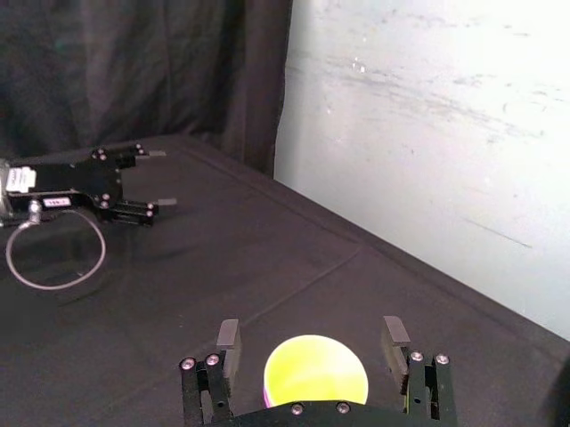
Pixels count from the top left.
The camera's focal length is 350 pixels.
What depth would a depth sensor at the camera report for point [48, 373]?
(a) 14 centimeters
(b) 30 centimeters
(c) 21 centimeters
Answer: (b) 30 centimeters
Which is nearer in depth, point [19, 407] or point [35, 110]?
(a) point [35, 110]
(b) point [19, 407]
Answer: (b) point [19, 407]
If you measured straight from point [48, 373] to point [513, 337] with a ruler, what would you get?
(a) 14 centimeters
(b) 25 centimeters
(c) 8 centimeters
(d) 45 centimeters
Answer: (d) 45 centimeters
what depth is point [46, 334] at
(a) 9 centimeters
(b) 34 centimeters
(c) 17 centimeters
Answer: (b) 34 centimeters
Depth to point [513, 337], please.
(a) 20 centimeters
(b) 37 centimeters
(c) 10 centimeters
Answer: (b) 37 centimeters
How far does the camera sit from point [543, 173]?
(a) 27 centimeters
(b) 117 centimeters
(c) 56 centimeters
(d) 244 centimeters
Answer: (c) 56 centimeters
